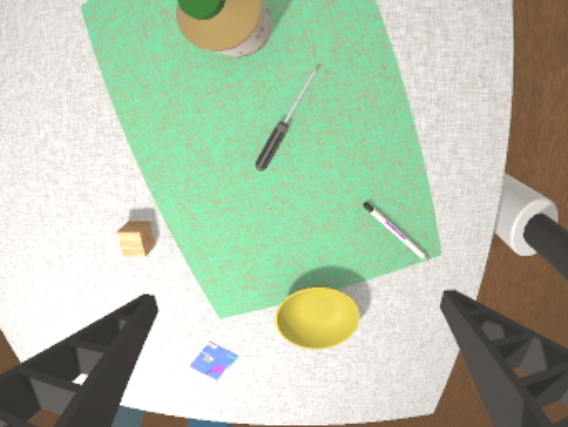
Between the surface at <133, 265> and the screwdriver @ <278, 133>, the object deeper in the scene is the surface at <133, 265>.
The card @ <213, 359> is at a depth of 51.2 cm.
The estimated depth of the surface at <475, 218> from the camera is 38.9 cm.
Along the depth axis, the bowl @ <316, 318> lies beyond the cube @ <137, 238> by 7.0 cm.
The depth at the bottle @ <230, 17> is 20.5 cm.
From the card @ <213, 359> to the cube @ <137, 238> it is 25.4 cm.
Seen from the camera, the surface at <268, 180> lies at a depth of 38.3 cm.
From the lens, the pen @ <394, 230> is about 39.2 cm away.
